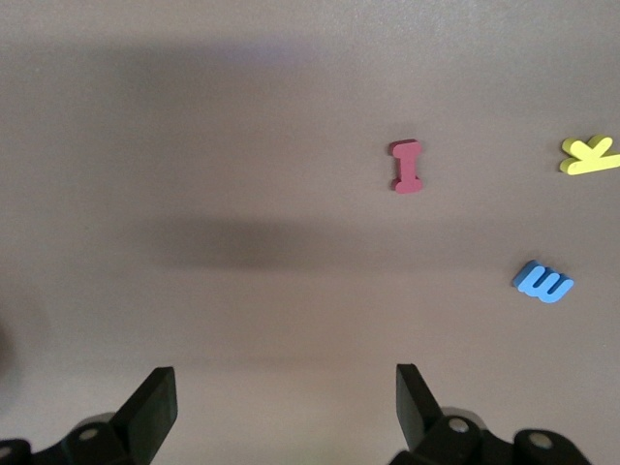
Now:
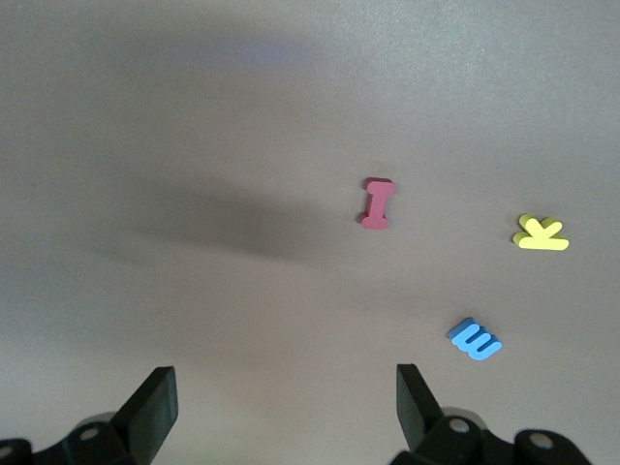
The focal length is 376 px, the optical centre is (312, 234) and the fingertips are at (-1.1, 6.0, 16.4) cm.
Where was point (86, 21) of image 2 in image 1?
[96, 66]
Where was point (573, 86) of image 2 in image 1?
out of view
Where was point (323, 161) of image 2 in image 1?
[343, 137]
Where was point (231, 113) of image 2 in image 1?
[242, 114]
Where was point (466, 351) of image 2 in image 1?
[536, 296]
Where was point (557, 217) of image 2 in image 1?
[605, 133]
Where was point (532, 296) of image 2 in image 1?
[595, 223]
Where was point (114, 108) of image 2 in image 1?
[138, 138]
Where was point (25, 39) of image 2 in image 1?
[48, 97]
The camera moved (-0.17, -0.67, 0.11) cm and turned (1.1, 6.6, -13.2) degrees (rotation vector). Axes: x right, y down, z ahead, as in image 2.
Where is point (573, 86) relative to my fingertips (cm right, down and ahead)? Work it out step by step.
In image 1: out of view, so can't triangulate
Depth ≈ 20.5 cm
Right of the camera ≈ 14.5 cm
Down from the camera ≈ -8.1 cm
From the fingertips = (right, down, depth) − fingertips = (14.5, -8.1, 20.5) − (-1.1, 6.0, 16.4) = (15.6, -14.1, 4.1) cm
If I closed now, would that point be between the fingertips? no
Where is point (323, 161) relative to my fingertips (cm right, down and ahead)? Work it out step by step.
In image 1: (343, 137)
Lens distortion: small
Without the rotation = (343, 137) rotated by (-1.1, -6.6, 13.2) degrees = (320, 150)
Parallax in y = 150 − 161 = -11 px
Pixels from centre = 150 − 234 = -84 px
Depth = (focal length × move down − pixels from centre × move ahead) ÷ parallax = (376 × (-0.67) − (-84) × 0.11) ÷ (-11) = (-251.92 − (-9.24)) ÷ (-11) = -242.68 ÷ (-11) = 22.1 cm
Right of the camera = (x − centre x) × depth ÷ focal length = (323 − 312) × 22.1 ÷ 376 = 0.6 cm
Down from the camera = (y − centre y) × depth ÷ focal length = (161 − 234) × 22.1 ÷ 376 = -4.3 cm
From the fingertips = (right, down, depth) − fingertips = (0.6, -4.3, 22.1) − (-1.1, 6.0, 16.4) = (1.7, -10.3, 5.7) cm
If I closed now, would that point be between the fingertips? no
